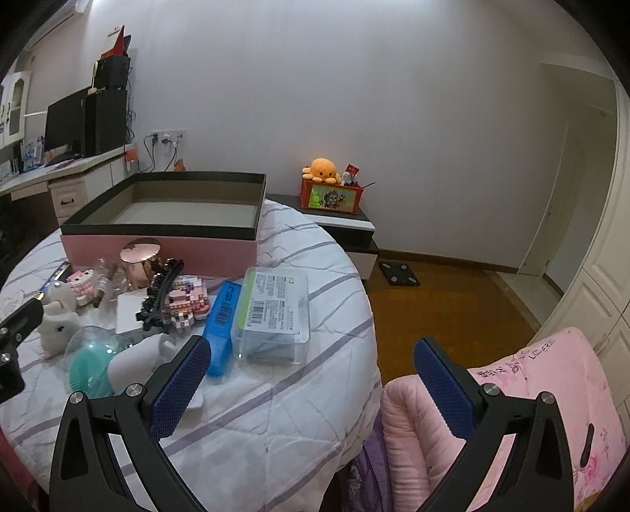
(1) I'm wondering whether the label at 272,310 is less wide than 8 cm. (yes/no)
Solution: Yes.
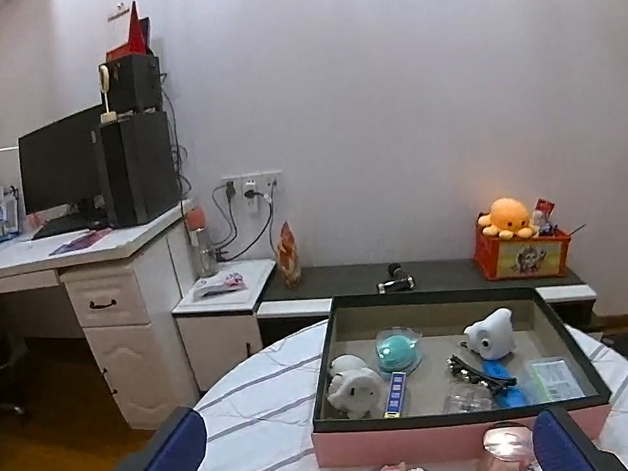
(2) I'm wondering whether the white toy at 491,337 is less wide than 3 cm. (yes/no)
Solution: No.
